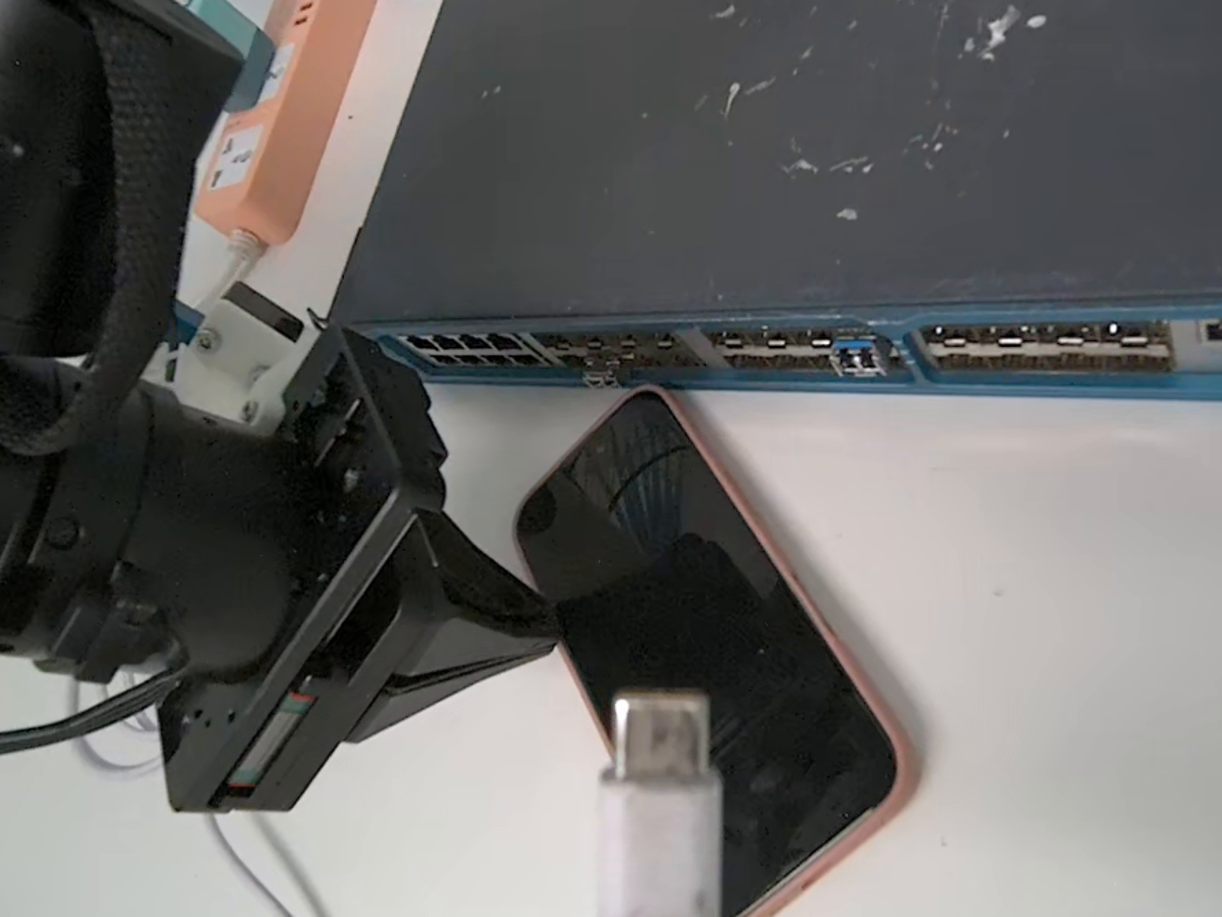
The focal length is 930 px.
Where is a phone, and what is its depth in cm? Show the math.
Location: (658, 567)
Edges: (568, 456), (834, 861)
Size in pixels = sqrt((834 - 568)^2 + (861 - 456)^2) = 485 px
Physical size ≈ 15.2 cm
Distance from the camera = focal length * physical size / size in pixels = 930 * 15.2 / 485 = 29.1 cm
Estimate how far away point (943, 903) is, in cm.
22.3
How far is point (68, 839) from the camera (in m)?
0.408
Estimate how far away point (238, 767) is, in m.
0.224
